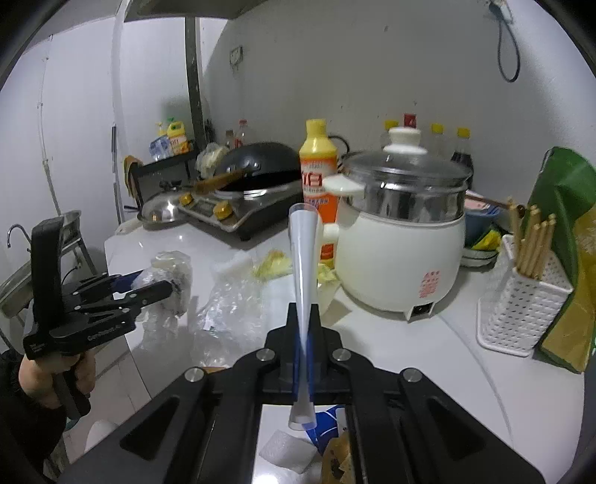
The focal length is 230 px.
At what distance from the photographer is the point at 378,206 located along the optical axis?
220 millimetres

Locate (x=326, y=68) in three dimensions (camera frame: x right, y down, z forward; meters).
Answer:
(0.078, -0.555, 0.539)

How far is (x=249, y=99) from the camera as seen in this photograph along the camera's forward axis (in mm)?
796

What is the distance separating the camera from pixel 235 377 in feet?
0.222

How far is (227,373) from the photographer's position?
0.073 meters

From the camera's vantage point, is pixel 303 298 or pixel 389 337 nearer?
pixel 303 298

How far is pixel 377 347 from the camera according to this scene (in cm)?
24.0

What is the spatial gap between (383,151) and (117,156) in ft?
5.391

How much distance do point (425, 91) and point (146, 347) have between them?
768 mm

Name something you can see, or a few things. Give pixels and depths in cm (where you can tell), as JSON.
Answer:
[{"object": "blue packet", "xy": [327, 429], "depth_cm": 15.7}, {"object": "flat white printed pouch", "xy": [303, 283], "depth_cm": 11.9}, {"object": "yellow wrapper", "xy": [275, 264]}, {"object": "glass lid", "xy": [405, 164]}]

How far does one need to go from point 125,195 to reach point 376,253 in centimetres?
164.2

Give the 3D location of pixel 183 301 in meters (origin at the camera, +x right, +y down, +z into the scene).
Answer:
(-0.135, 0.060, 0.231)

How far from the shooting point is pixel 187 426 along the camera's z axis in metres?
0.044

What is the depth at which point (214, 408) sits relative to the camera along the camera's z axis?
0.062 metres

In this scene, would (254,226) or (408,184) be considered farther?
(254,226)

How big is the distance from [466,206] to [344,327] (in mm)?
275

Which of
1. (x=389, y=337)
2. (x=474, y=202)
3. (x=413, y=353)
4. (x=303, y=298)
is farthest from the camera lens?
(x=474, y=202)

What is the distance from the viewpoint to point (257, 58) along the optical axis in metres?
0.664
